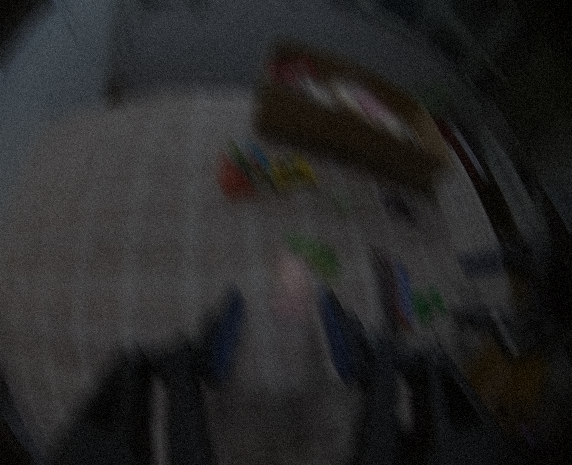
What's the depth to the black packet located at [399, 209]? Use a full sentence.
The depth of the black packet located at [399, 209] is 0.221 m.

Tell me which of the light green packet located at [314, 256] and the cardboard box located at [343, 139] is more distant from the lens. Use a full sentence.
In terms of distance to the camera, between the light green packet located at [314, 256] and the cardboard box located at [343, 139] the larger belongs to the cardboard box.

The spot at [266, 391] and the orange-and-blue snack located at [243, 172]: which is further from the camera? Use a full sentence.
Ranking the spot at [266, 391] and the orange-and-blue snack located at [243, 172] by depth, the farther comes out as the orange-and-blue snack located at [243, 172].

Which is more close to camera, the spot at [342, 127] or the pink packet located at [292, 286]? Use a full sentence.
Looking at the spot at [342, 127] and the pink packet located at [292, 286], what sits nearer the lens is the pink packet located at [292, 286].

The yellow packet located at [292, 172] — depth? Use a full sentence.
The distance between the lens and the yellow packet located at [292, 172] is 0.194 m.

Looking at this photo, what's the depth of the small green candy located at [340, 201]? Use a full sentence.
In this image, the depth of the small green candy located at [340, 201] is roughly 0.196 m.

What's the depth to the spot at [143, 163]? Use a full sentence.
Looking through the camera, the spot at [143, 163] is about 0.166 m away.

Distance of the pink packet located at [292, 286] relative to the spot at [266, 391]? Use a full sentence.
The vector from the spot at [266, 391] to the pink packet located at [292, 286] has a length of 0.080 m.

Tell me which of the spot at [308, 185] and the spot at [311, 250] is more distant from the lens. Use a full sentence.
Between the spot at [308, 185] and the spot at [311, 250], the one lying at greater depth is the spot at [308, 185].

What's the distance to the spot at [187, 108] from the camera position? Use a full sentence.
The camera sees the spot at [187, 108] at a depth of 0.204 m.

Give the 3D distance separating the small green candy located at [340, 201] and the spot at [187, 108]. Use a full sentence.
Taking depth into account, the small green candy located at [340, 201] and the spot at [187, 108] are 0.199 m apart.

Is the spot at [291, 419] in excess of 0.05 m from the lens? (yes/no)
Yes.

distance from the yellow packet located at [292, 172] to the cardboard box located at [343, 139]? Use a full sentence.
Taking depth into account, the yellow packet located at [292, 172] and the cardboard box located at [343, 139] are 0.071 m apart.

